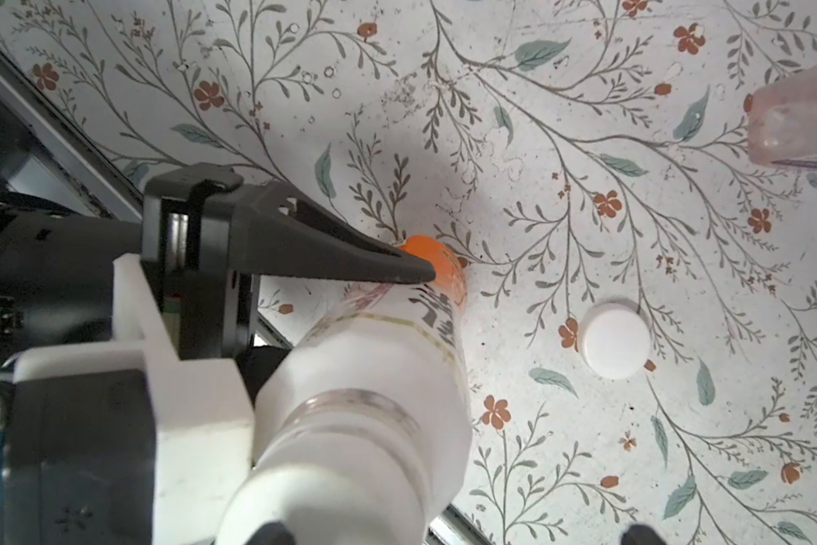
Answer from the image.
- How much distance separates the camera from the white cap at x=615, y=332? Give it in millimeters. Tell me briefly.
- The depth of the white cap at x=615, y=332 is 293 millimeters.
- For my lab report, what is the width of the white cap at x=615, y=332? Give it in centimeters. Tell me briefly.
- To fit around the white cap at x=615, y=332, the fingers should spread 4.0 centimeters.
